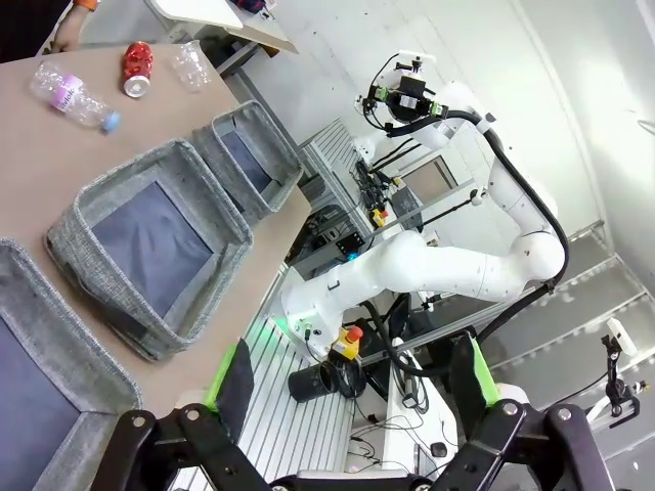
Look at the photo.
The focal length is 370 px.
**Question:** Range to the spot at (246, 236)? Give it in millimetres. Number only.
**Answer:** 621

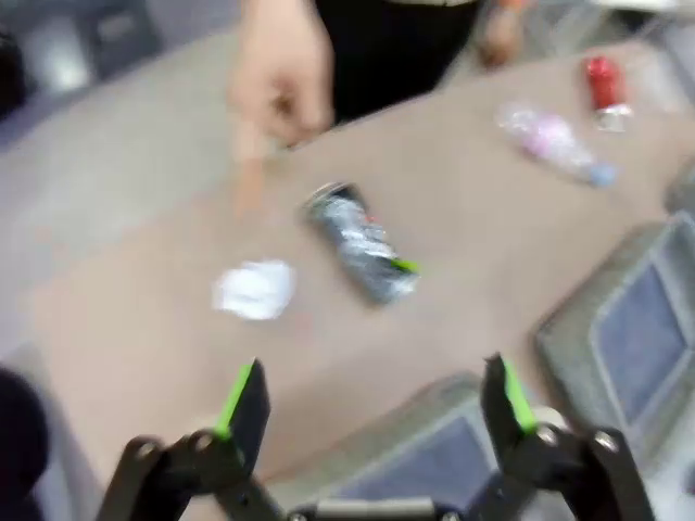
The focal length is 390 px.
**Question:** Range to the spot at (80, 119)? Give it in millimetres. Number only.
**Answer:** 1321

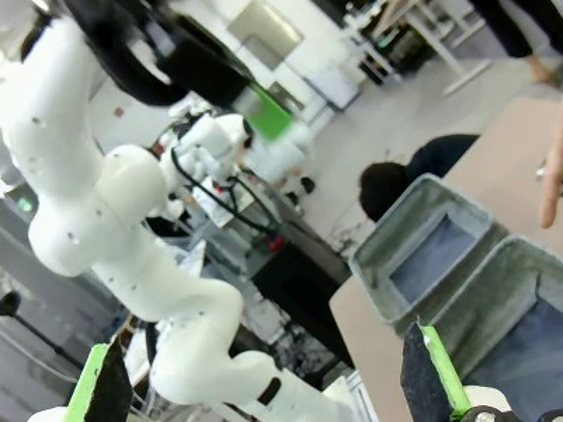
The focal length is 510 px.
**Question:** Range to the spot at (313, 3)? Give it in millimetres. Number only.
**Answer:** 5430

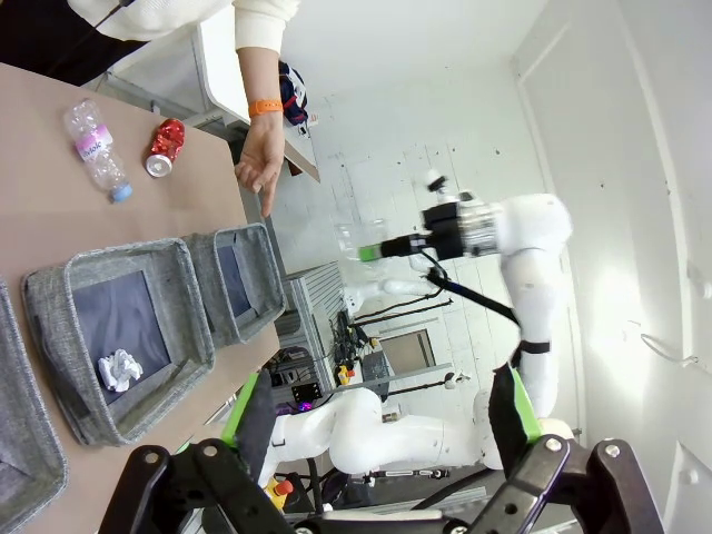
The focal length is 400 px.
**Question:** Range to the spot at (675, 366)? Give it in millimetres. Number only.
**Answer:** 1825

